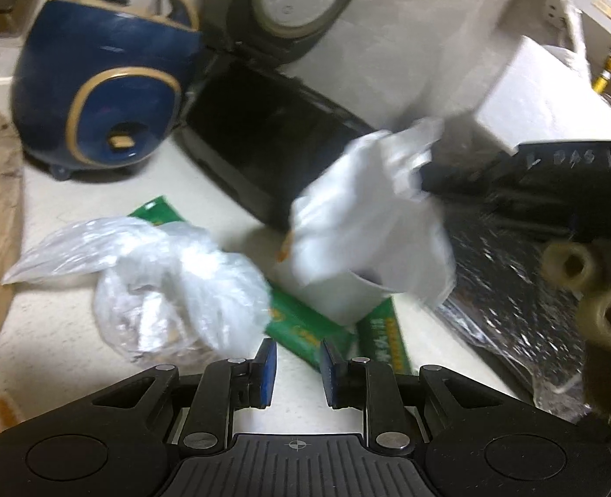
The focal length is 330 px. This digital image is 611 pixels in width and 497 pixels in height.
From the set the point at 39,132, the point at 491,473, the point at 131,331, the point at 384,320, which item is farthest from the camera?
the point at 384,320

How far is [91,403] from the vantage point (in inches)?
2.41

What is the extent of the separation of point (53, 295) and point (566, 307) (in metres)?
0.593

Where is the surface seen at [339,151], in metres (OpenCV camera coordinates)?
(0.039, -0.111, 0.360)

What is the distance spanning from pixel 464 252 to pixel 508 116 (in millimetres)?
210

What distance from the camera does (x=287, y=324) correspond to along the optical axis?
27.1 cm

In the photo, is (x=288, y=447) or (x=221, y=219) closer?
(x=288, y=447)

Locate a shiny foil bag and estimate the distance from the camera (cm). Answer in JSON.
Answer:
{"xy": [509, 301], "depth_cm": 41.2}

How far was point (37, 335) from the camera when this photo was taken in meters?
0.151

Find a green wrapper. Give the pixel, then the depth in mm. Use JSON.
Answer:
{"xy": [308, 328], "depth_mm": 282}

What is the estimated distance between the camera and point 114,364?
0.174m

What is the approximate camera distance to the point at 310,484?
0.151ft

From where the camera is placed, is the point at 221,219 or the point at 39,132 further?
the point at 221,219

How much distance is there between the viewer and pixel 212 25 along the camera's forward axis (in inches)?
16.22

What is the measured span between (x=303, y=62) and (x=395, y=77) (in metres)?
0.214

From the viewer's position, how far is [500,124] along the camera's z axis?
35.4cm

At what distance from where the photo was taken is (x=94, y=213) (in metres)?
0.264

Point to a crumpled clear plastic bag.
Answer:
(163, 284)

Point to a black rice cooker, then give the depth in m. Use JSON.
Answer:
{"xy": [260, 136], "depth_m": 0.375}

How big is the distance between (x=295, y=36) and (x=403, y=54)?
0.217m

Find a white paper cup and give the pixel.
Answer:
[339,293]

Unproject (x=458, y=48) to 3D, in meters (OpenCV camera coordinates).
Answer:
(0.302, -0.397, 0.499)
